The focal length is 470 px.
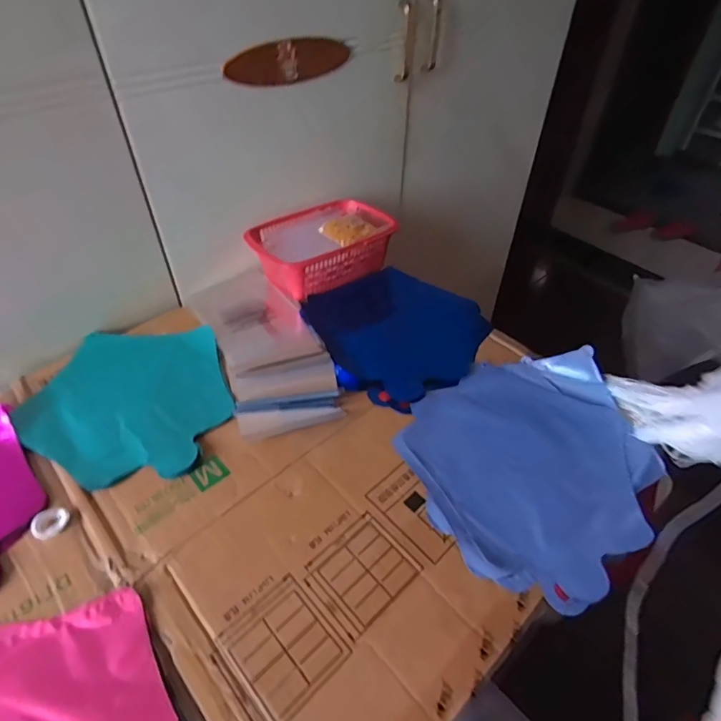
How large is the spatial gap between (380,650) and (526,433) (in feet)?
0.92

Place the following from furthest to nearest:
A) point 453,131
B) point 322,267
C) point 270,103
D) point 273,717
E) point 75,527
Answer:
point 453,131 → point 270,103 → point 322,267 → point 75,527 → point 273,717

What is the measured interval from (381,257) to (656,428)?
17.32 inches

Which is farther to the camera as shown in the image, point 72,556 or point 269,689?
point 72,556

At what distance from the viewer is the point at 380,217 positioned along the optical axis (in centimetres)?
75.2

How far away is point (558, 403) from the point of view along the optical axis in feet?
1.85

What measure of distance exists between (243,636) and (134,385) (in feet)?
1.05

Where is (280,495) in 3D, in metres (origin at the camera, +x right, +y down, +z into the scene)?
(-0.079, 0.132, 0.455)

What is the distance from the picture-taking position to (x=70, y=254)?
25.60 inches

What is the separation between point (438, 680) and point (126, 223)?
674mm

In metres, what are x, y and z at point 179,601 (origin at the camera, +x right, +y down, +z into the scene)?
(-0.150, 0.200, 0.385)

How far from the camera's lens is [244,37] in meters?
0.77

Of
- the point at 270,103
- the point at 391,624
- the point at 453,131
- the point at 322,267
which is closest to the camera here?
the point at 391,624

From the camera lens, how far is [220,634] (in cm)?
37.1

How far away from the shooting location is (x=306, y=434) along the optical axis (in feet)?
1.65

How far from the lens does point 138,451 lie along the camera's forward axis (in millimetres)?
490

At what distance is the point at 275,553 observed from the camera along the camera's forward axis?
1.360ft

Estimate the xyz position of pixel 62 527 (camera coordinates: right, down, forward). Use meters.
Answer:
(-0.276, 0.155, 0.432)

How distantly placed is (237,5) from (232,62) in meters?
0.26

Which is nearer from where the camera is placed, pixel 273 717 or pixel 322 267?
pixel 273 717

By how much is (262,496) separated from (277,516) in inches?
1.08

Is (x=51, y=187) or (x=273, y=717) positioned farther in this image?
(x=51, y=187)

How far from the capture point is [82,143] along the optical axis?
25.15 inches
